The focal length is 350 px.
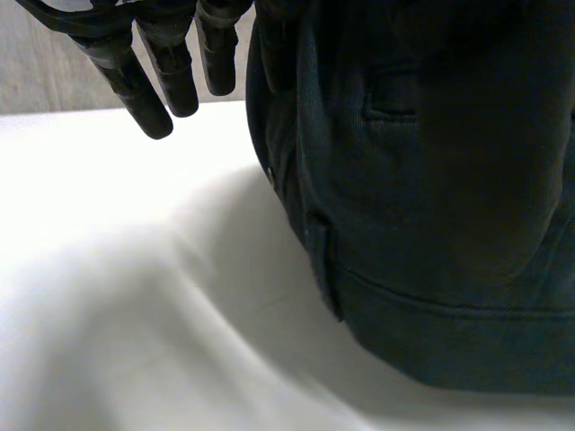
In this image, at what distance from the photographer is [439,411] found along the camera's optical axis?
0.166 meters

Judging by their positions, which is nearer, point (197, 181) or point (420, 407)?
point (420, 407)

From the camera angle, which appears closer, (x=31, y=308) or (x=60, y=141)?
(x=31, y=308)

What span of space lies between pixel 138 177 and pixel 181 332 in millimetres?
218

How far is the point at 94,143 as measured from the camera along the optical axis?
44.0cm

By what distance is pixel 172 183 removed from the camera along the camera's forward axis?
13.85 inches

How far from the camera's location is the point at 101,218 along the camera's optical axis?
0.924 feet

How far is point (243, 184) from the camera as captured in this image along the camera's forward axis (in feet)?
1.201

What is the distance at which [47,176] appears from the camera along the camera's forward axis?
34.1 cm

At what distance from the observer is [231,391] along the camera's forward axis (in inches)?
6.42

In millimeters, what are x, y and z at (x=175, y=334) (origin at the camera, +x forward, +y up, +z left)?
(188, -62, 60)

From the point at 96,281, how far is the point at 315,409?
151 millimetres

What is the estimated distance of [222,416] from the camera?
152 mm

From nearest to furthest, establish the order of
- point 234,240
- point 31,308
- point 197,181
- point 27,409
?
point 27,409
point 31,308
point 234,240
point 197,181

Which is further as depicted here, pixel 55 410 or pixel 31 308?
pixel 31 308

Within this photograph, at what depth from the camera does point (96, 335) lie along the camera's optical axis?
0.597 ft

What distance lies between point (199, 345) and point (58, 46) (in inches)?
22.00

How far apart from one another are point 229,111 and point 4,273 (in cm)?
50.7

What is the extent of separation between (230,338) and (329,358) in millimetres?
54

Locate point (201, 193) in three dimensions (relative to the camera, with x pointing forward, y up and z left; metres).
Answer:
(0.340, 0.024, 0.083)

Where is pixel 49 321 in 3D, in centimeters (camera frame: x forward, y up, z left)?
(18.7, -5.5, 12.8)

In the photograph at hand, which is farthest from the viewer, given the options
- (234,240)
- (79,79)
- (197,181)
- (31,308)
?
(79,79)

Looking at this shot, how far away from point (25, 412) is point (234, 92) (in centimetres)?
68.8
